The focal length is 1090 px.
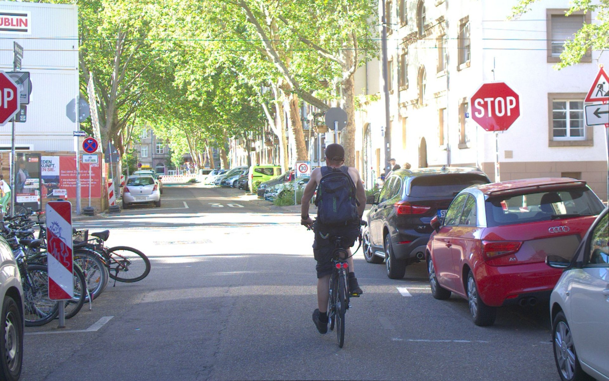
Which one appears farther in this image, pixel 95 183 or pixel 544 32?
pixel 95 183

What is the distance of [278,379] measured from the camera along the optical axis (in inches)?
318

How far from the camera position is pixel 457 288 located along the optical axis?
494 inches

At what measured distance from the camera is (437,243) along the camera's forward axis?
13423 mm

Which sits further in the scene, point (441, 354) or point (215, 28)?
point (215, 28)

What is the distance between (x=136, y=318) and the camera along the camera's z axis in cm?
1171

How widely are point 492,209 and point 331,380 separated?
384 centimetres

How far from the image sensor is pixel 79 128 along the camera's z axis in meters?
47.1

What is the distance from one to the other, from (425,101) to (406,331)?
4168 cm

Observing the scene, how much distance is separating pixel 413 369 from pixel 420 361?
34 centimetres

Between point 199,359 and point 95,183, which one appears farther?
point 95,183

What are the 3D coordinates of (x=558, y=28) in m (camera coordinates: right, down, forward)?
(9.78, -5.99, 41.49)

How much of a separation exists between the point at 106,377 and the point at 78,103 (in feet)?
131

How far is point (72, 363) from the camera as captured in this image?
358 inches

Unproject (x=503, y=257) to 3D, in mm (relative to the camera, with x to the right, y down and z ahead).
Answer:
(1976, 694, 10689)

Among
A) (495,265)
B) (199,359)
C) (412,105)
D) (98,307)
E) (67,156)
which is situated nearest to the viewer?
(199,359)

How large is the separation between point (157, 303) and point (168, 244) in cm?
1102

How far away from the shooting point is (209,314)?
38.3 feet

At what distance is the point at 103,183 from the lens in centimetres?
4529

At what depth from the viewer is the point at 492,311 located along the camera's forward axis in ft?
35.7

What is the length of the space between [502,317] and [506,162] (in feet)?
102

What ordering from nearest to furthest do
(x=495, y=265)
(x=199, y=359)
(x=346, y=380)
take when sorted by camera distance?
(x=346, y=380)
(x=199, y=359)
(x=495, y=265)

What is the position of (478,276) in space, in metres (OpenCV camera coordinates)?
(1.82, 0.93, 11.26)
